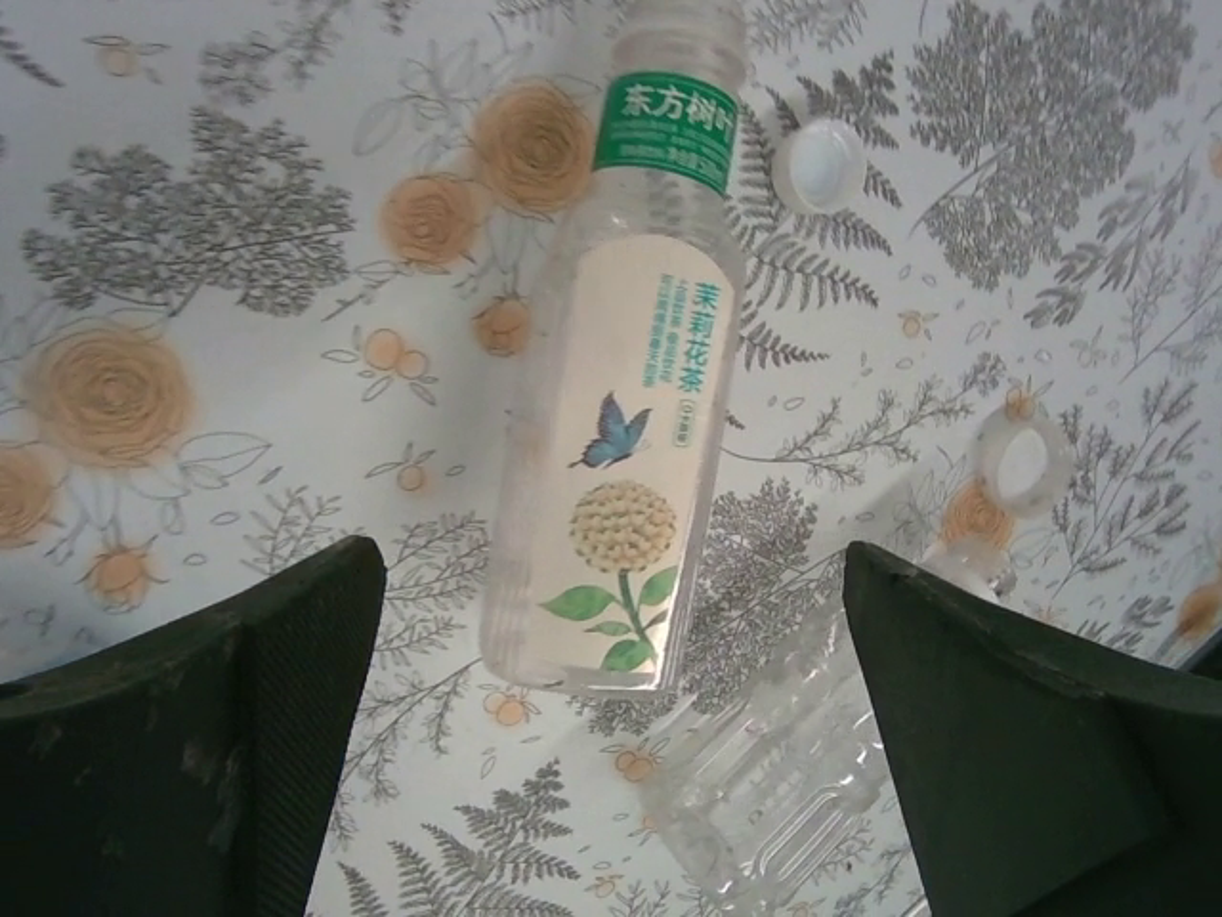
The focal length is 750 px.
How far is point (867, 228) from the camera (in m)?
0.28
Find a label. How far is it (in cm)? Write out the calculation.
Location: (669, 123)
Endpoints: (604, 115), (731, 140)
Apparent span = √((731 − 604)² + (140 − 115)²) = 129 px
Real span ≈ 3.7 cm
Distance = focal length × real span ÷ apparent span = 750 × 3.7 ÷ 129 = 21.5 cm
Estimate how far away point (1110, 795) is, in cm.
6.7
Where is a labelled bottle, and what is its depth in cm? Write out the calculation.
Location: (638, 287)
Endpoints: (533, 327), (733, 359)
Apparent span = √((733 − 533)² + (359 − 327)²) = 203 px
Real span ≈ 5.6 cm
Distance = focal length × real span ÷ apparent span = 750 × 5.6 ÷ 203 = 20.7 cm
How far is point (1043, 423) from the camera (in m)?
0.32
